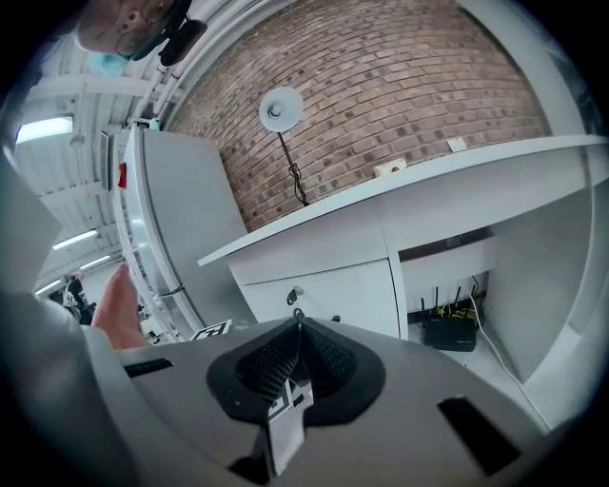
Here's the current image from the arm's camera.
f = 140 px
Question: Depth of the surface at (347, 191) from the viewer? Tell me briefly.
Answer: 108 millimeters from the camera.

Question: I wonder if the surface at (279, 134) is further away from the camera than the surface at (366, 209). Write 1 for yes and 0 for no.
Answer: 1

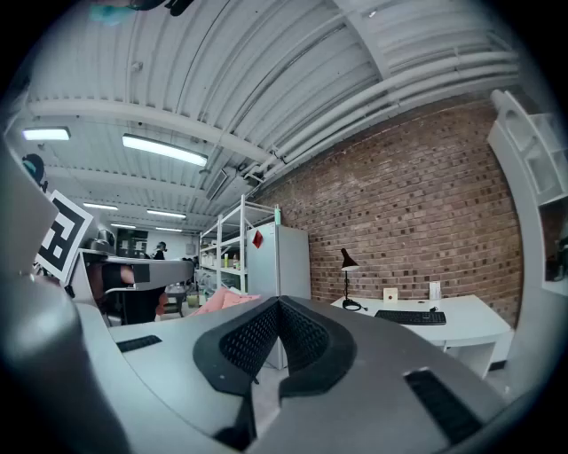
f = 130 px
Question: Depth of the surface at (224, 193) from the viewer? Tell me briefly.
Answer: 2581 millimeters from the camera.

